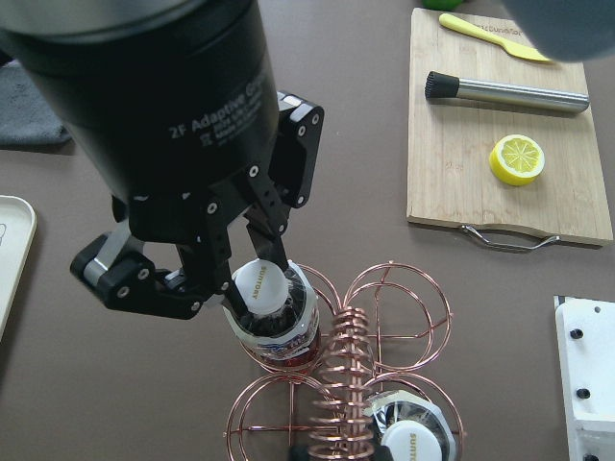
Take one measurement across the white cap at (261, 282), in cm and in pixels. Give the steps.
Actual size ≈ 3.8 cm
Opposite edges: (251, 261), (275, 310)
Apparent size = √((275 − 251)² + (310 − 261)²) = 55 px
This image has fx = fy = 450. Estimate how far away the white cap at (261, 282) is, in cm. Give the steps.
Distance from the camera = focal length × actual size / apparent size = 450 × 3.8 / 55 = 31.1 cm
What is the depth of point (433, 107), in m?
0.564
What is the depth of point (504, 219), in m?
0.510
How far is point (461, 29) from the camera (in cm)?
61.9
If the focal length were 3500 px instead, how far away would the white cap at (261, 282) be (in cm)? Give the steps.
Distance from the camera = focal length × actual size / apparent size = 3500 × 3.8 / 55 = 241.8 cm
